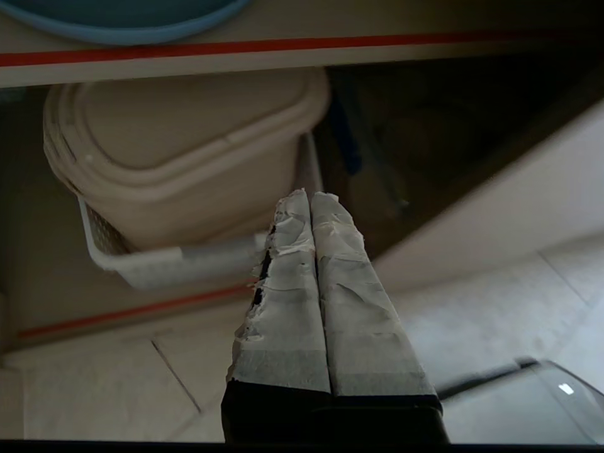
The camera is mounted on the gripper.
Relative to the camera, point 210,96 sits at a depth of 34.7 cm.
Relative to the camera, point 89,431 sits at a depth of 56.1 cm.
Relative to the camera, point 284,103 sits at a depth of 36.3 cm.
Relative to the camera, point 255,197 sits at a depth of 44.5 cm.
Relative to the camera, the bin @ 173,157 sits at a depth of 32.6 cm.
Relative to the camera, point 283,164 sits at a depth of 42.0 cm.
